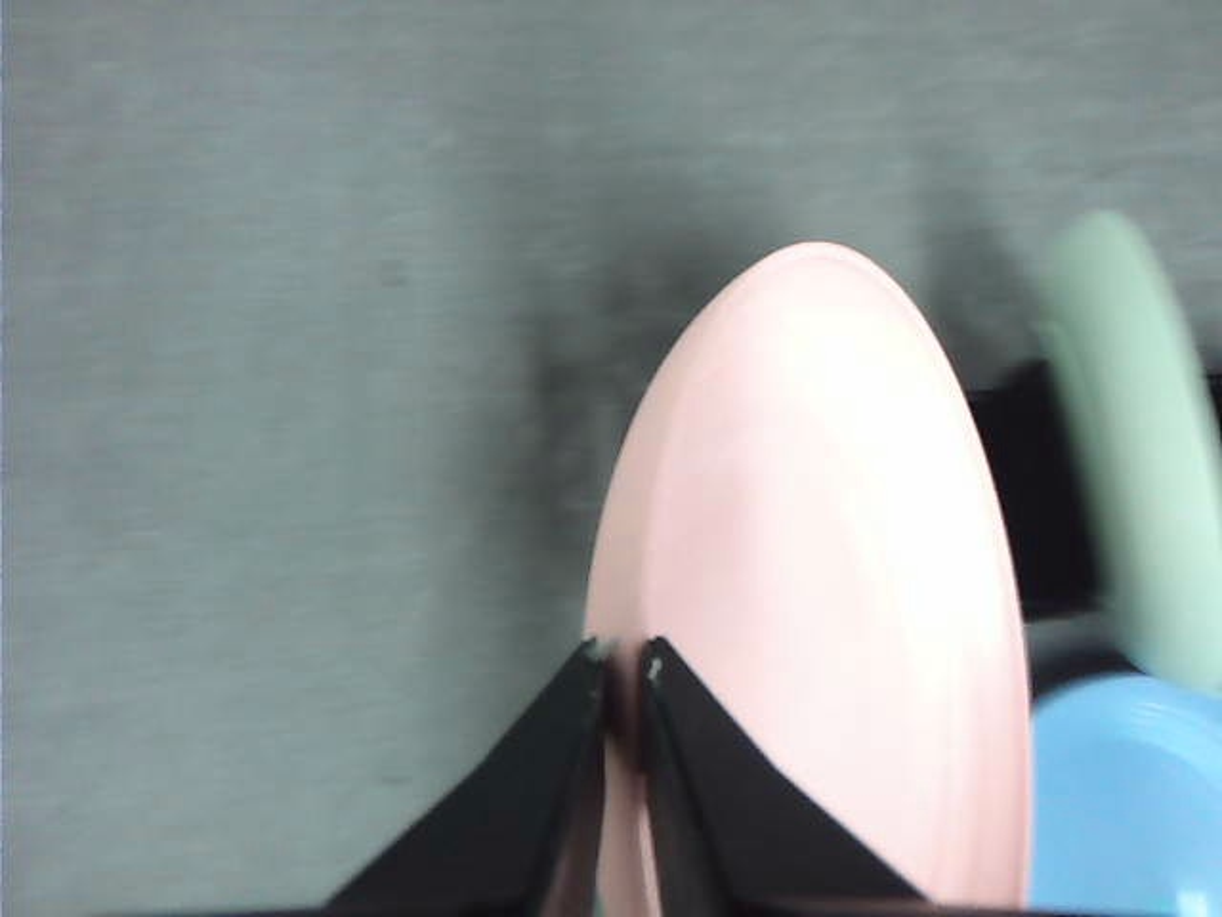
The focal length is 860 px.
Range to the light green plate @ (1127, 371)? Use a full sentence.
The camera depth at the light green plate @ (1127, 371) is 27.9 centimeters.
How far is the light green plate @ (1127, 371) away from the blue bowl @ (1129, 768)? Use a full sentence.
As the crow flies, the light green plate @ (1127, 371) to the blue bowl @ (1129, 768) is 24.2 centimeters.
